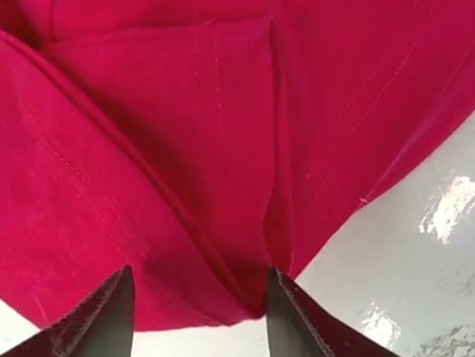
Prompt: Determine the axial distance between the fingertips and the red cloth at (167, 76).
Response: Approximately 4.9 centimetres.

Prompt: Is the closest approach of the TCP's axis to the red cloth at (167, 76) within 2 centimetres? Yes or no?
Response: no

